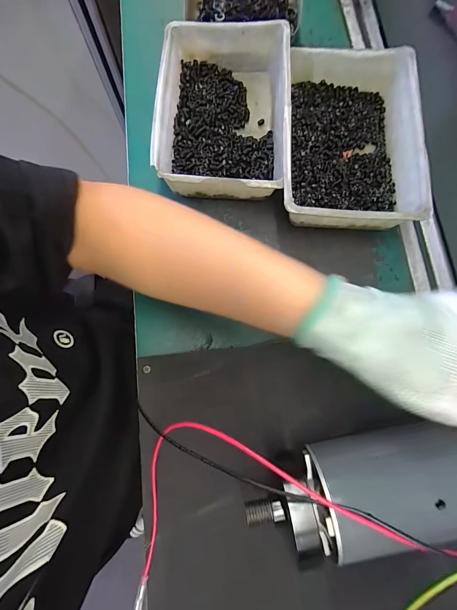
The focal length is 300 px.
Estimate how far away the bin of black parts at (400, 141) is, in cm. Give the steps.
Edge pixels: (358, 50), (358, 228)
True size ≈ 19.3 cm
Size in pixels = 228 - 50 = 178 px
Distance = focal length · true size / size in pixels = 300 · 19.3 / 178 = 32.5 cm
